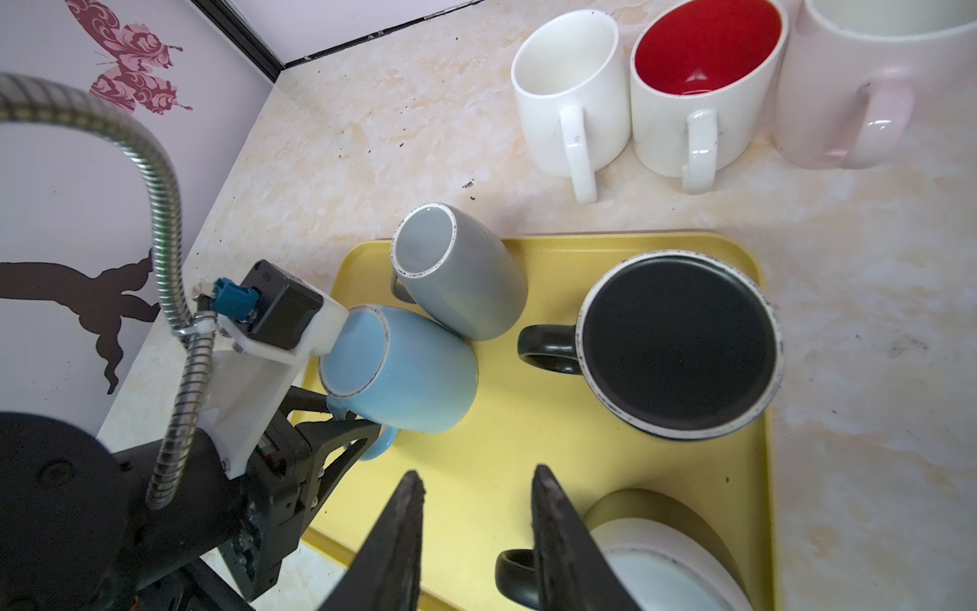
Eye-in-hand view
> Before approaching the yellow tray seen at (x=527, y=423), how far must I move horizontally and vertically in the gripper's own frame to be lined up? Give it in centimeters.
3.7 cm right, 11.0 cm down.
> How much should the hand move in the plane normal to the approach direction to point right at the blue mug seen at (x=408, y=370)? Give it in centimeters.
4.5 cm left, 5.0 cm down.
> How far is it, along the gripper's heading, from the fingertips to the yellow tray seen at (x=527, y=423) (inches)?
5.1 in.
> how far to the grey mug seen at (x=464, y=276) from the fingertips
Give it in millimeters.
146 mm.
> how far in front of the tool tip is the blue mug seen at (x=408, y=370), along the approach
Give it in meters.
0.113 m.
